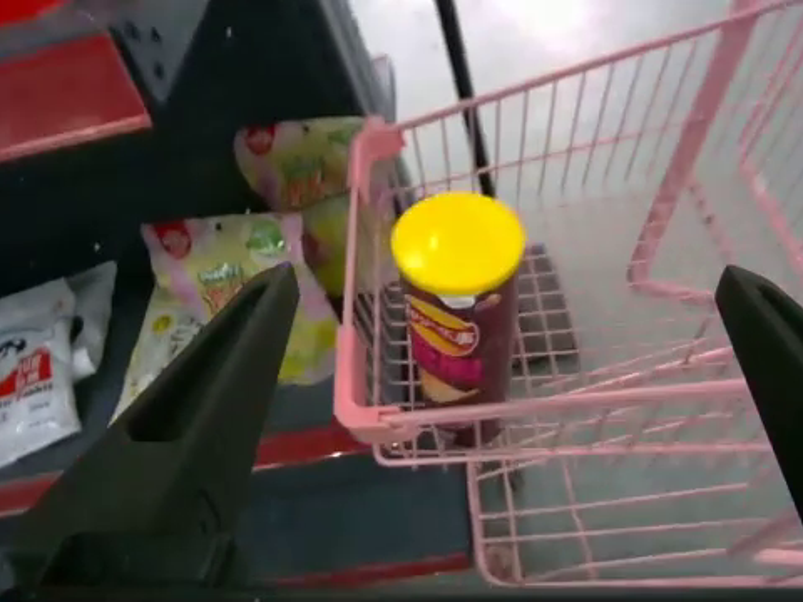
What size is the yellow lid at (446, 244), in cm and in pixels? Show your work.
Actual size ~ 6.7 cm
Endpoints: (392, 244), (524, 244)
Apparent size = 524 - 392 = 132 px
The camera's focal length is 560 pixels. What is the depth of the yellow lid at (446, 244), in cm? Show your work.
Distance = focal length * actual size / apparent size = 560 * 6.7 / 132 = 28.4 cm
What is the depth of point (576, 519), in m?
0.921
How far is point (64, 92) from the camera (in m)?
0.255
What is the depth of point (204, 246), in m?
0.520
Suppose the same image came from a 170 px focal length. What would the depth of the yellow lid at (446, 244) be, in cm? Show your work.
Distance = focal length * actual size / apparent size = 170 * 6.7 / 132 = 8.6 cm
